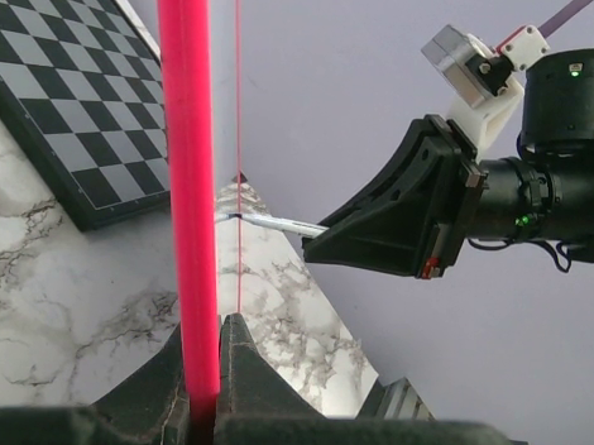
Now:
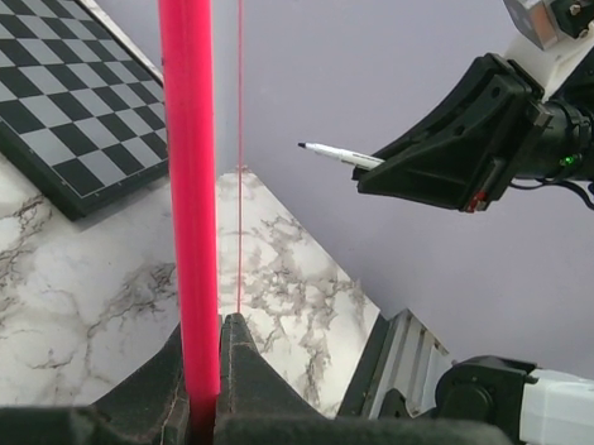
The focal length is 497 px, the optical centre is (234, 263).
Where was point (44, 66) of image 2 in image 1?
[82, 72]
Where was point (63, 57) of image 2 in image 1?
[102, 67]
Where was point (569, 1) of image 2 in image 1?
moved
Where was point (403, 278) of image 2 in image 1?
[406, 346]
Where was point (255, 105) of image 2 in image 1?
[283, 147]
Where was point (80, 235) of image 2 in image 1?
[87, 248]
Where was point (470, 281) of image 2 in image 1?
[475, 360]
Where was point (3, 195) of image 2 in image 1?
[15, 192]
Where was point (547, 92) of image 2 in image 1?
moved
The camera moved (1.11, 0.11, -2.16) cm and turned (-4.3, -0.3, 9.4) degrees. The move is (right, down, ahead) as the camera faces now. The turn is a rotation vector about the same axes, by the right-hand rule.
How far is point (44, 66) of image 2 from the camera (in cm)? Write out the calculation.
Match in image 1: (82, 72)
Lens distortion: small
Corrected for the turn = (82, 72) rotated by (4.3, 0.3, -9.4) degrees = (47, 57)
Disparity in y = 57 - 66 = -9 px, too small to triangulate
Estimated depth ~ 48.2 cm
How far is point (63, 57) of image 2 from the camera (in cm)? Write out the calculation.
Match in image 1: (102, 67)
Lens distortion: small
Corrected for the turn = (102, 67) rotated by (4.3, 0.3, -9.4) degrees = (66, 48)
Disparity in y = 48 - 57 = -9 px, too small to triangulate
Estimated depth ~ 51.7 cm
